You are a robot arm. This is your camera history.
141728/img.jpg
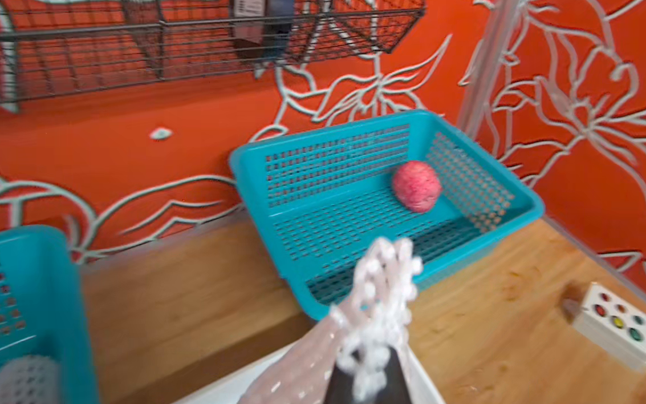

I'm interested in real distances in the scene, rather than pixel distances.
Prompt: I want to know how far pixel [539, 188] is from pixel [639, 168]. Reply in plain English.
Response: It comes to 0.178 m.

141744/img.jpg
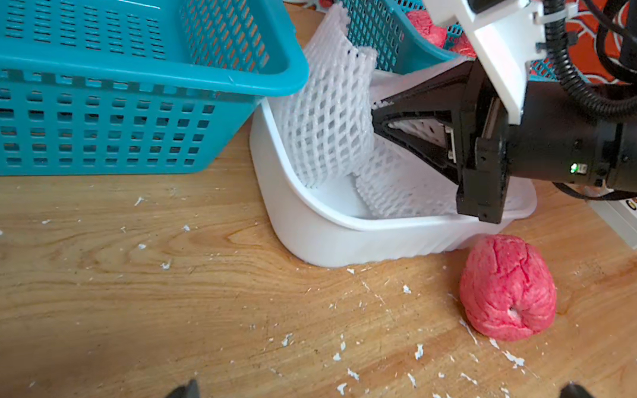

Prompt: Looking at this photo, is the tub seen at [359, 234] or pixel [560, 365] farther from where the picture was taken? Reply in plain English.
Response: That's pixel [560, 365].

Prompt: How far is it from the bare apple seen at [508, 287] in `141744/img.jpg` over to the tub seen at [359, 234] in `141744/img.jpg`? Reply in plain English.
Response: I'd say 0.113 m.

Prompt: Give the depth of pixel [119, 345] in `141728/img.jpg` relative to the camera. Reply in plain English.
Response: 0.437 m.

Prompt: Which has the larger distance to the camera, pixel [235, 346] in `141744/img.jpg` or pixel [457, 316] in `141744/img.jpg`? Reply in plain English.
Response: Pixel [457, 316] in `141744/img.jpg` is more distant.

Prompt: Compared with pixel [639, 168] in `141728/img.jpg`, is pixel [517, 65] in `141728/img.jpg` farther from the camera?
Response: Yes.

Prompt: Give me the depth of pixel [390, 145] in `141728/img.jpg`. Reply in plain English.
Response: It's 0.628 m away.

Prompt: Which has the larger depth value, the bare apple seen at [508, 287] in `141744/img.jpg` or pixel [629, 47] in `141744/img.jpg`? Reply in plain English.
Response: The bare apple seen at [508, 287] in `141744/img.jpg` lies farther out.

